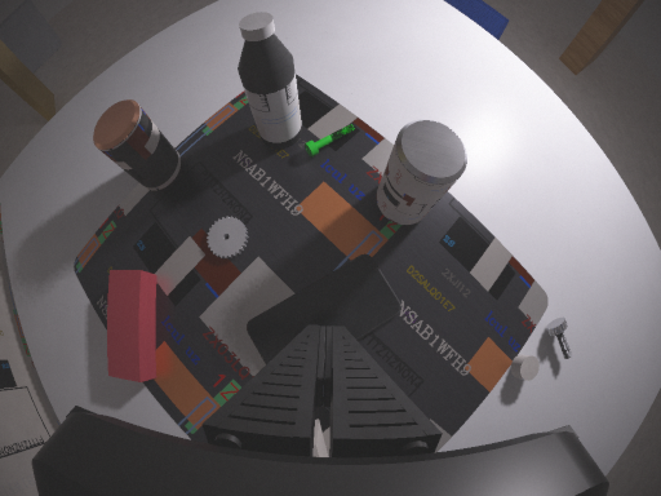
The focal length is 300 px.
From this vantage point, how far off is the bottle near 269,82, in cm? 25.1 cm.
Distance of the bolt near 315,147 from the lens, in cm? 35.2 cm.
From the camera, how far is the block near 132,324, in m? 0.282 m.
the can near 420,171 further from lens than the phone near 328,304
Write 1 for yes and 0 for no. 0
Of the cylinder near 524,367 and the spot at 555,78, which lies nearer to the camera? The cylinder near 524,367.
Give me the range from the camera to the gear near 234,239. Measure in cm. 33.4 cm.
